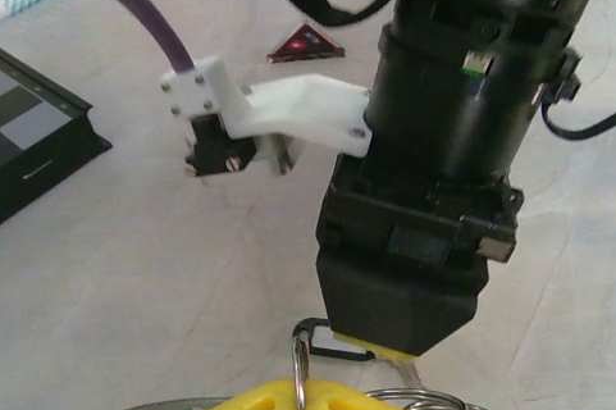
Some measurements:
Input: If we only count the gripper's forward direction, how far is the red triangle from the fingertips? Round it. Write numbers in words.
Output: forty-one centimetres
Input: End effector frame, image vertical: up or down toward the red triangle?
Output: up
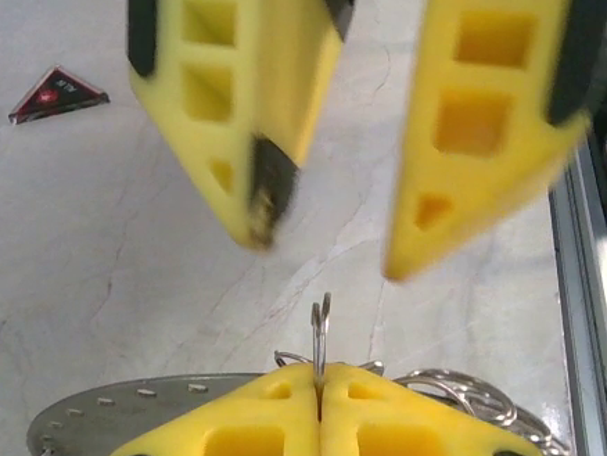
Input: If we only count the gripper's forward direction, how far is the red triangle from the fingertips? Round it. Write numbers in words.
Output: thirty-three centimetres
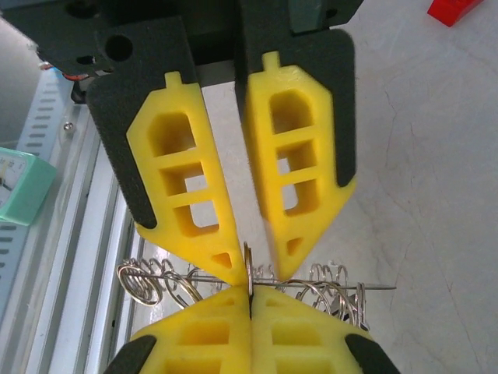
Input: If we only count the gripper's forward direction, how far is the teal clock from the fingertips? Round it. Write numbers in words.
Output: seventeen centimetres
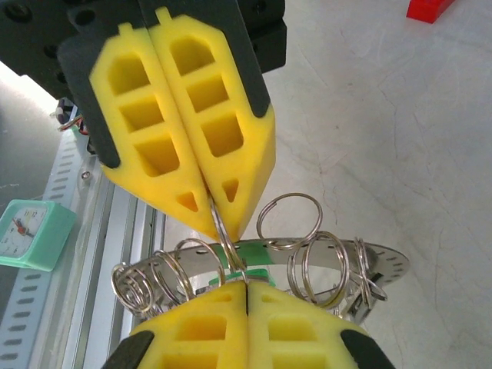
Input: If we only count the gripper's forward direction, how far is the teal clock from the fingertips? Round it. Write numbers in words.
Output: sixteen centimetres
